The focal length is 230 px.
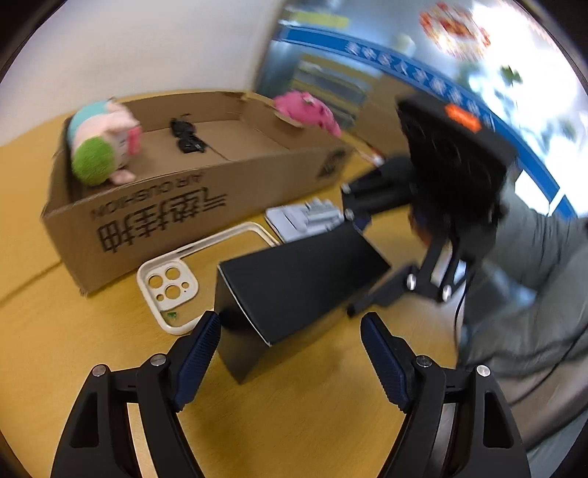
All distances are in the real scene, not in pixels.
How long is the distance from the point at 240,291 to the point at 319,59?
124.0 cm

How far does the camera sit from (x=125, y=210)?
125mm

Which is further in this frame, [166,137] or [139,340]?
[166,137]

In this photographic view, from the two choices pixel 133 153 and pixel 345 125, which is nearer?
pixel 133 153

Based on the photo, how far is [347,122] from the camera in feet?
3.047

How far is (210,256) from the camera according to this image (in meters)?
0.224

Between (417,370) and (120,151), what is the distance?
340mm

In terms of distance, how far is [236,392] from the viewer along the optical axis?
0.481 feet

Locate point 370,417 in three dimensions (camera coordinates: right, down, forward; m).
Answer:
(0.072, 0.155, 0.158)

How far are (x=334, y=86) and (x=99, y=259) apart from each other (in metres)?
1.148

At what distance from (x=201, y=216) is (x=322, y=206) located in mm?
167

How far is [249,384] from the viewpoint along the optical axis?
15.5 cm

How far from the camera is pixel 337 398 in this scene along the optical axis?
0.546 feet

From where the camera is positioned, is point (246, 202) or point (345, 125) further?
point (345, 125)

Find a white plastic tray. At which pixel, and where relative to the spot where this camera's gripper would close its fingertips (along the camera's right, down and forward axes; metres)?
(305, 219), offset (0.017, -0.071, 0.149)

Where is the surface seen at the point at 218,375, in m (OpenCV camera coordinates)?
(-0.056, 0.098, 0.150)

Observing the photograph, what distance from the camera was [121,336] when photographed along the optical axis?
0.142 metres

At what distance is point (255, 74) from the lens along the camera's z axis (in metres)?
1.004
